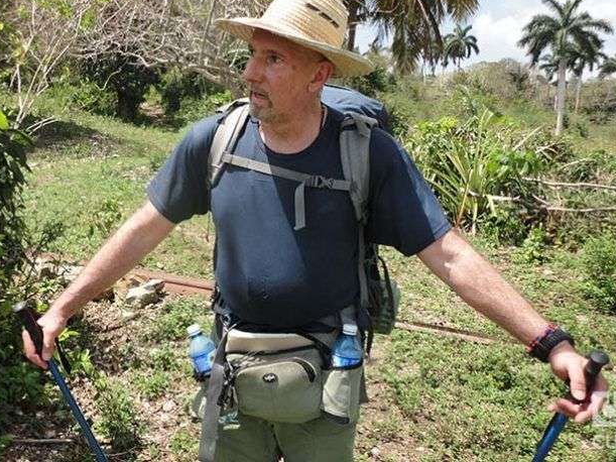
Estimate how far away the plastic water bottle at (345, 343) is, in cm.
199.4
